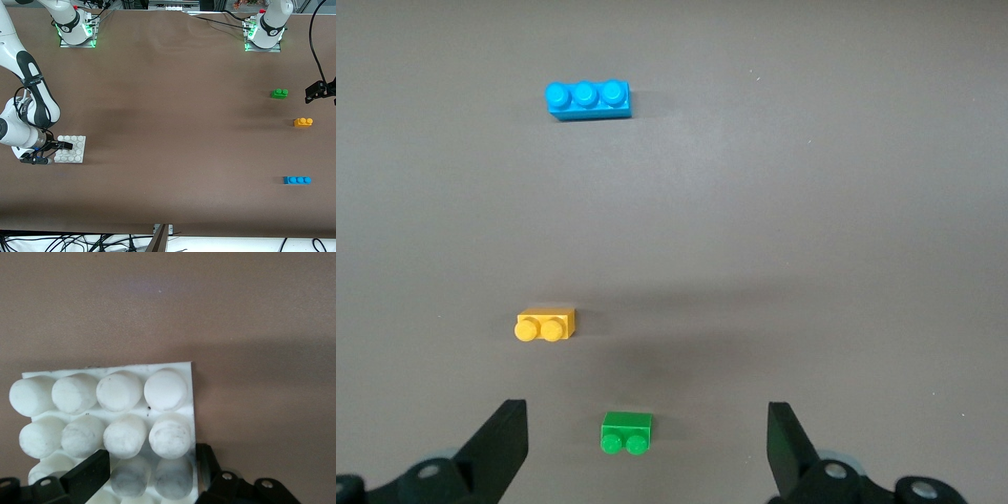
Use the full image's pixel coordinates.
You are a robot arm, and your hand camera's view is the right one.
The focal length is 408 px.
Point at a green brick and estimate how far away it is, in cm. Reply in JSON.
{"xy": [624, 433], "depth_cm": 51.6}
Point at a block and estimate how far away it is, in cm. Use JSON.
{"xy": [546, 326], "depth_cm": 48.1}
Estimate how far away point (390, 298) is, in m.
0.535
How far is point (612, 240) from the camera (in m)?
0.529
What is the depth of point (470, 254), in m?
0.530
